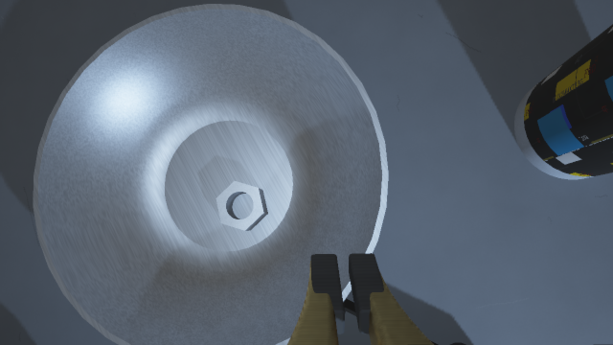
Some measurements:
What distance separates the bowl at [184, 147] from the camera (cm)? Round it.
Answer: About 27 cm.
Depth estimate for the point at [14, 134], please. Answer in cm. Round it.
Answer: About 29 cm.
Give me the range from the camera to the nut at [229, 199]. Answer in cm. Round it.
Answer: About 26 cm.
From the nut at [229, 199], how far is the point at [293, 213] (cm)? Round it.
Answer: About 4 cm.
How far would I have to move to get from the point at [548, 249] to the bowl at [184, 147] in a straight line (cm)? Round it.
Answer: About 22 cm.
Is the point at [192, 266] in excess of 50 cm from the lens?
Answer: No.
